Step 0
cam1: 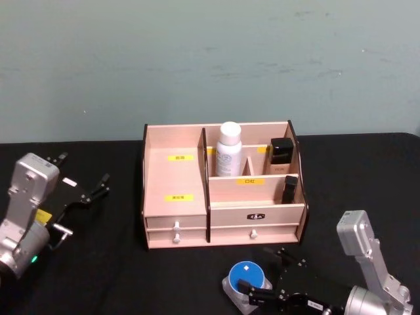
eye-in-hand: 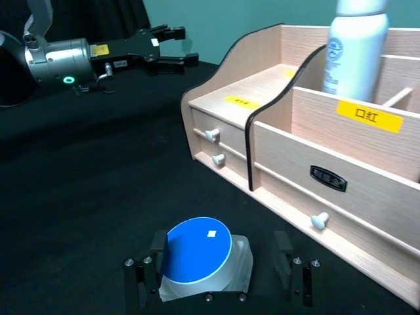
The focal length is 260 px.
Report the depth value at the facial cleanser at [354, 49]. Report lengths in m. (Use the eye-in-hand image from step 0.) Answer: Around 0.206 metres.
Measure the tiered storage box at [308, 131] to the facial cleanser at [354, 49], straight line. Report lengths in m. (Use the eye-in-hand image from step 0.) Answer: Around 0.084 metres, point to point.
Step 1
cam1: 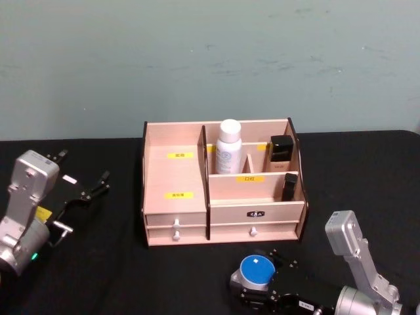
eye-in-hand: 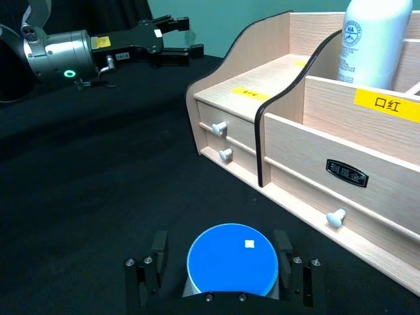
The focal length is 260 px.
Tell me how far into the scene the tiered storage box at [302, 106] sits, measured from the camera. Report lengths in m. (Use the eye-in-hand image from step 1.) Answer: About 0.253 metres.
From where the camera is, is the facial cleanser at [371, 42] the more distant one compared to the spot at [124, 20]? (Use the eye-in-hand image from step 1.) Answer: no
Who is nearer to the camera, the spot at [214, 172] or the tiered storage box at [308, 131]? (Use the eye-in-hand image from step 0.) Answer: The tiered storage box at [308, 131].
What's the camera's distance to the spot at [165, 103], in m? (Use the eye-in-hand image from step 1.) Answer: Approximately 0.508 metres.
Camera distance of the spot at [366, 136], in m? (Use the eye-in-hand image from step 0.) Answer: Somewhere near 0.216 metres.
